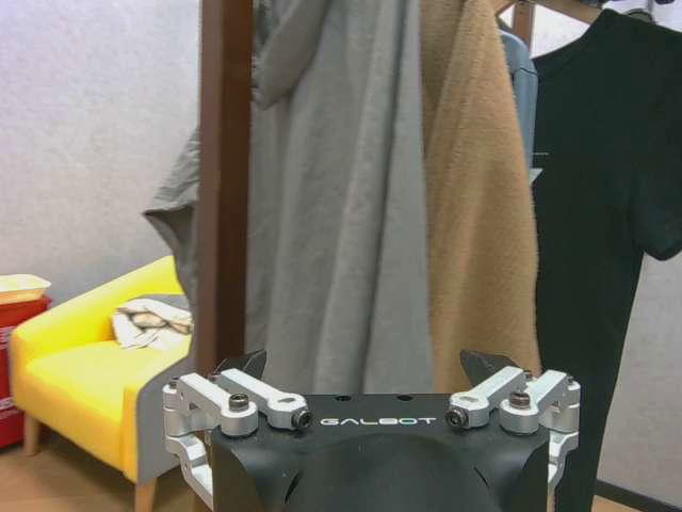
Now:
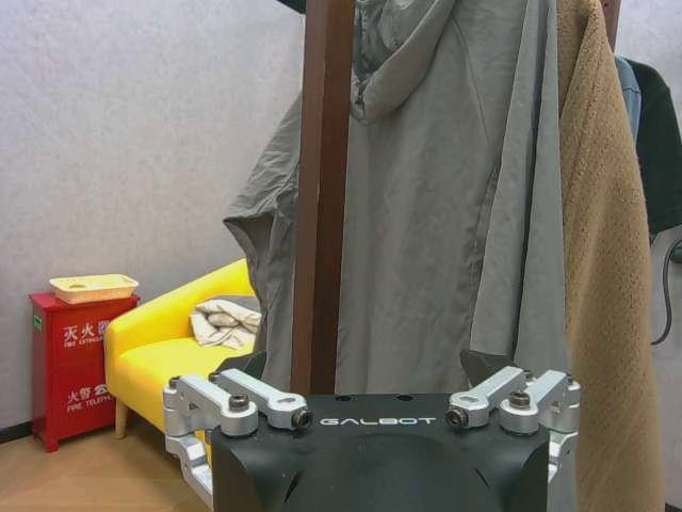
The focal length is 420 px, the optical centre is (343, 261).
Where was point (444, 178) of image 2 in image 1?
[330, 164]
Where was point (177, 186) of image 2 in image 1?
[94, 177]
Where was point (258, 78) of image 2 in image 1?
[184, 63]
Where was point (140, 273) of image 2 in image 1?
[52, 273]
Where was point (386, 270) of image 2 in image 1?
[274, 264]
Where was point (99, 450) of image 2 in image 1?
[5, 470]
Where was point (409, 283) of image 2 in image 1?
[297, 277]
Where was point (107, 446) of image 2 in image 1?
[14, 465]
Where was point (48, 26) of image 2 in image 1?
out of view
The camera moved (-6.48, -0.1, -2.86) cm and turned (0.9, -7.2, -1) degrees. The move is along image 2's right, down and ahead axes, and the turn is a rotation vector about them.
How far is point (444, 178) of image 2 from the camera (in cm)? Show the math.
Same point in image 1: (330, 164)
Lens distortion: small
With the camera's turn undone = (330, 164) rotated by (-0.9, 7.2, 1) degrees = (384, 171)
Shift in x = 384 - 444 = -60 px
Pixels from centre = 384 - 343 = 41 px
Depth = (focal length * move right - pixels from centre * move ahead) / shift = (420 * (-6.48) - 41 * (-2.86)) / (-60) = (-2721.6 - (-117.26)) / (-60) = -2604.34 / (-60) = 43.4 cm
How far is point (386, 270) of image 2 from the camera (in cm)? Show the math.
Same point in image 1: (274, 264)
Lens distortion: small
With the camera's turn undone = (274, 264) rotated by (-0.9, 7.2, 1) degrees = (327, 270)
Shift in x = 327 - 386 = -59 px
Pixels from centre = 327 - 343 = -16 px
Depth = (focal length * move right - pixels from centre * move ahead) / shift = (420 * (-6.48) - (-16) * (-2.86)) / (-59) = (-2721.6 - 45.76) / (-59) = -2767.36 / (-59) = 46.9 cm
